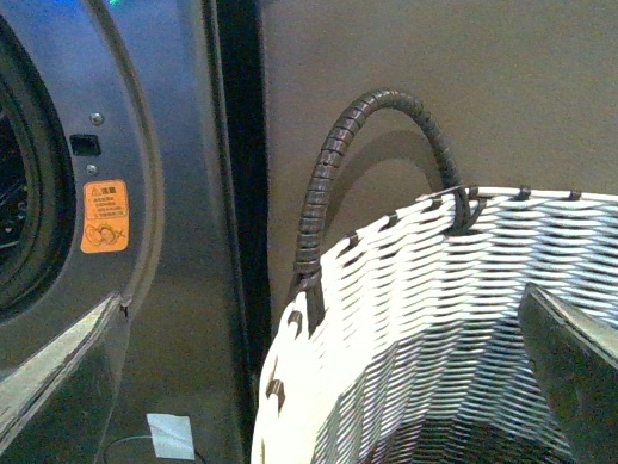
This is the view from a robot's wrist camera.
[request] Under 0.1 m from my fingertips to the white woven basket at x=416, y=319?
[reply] no
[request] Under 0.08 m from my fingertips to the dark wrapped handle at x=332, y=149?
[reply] no
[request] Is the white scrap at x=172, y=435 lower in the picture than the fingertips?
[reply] yes
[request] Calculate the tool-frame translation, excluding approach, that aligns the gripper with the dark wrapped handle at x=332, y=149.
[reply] 0.020 m to the right, 0.027 m down
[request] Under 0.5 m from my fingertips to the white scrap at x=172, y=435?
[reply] yes
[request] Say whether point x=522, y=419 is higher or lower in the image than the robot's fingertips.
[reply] lower
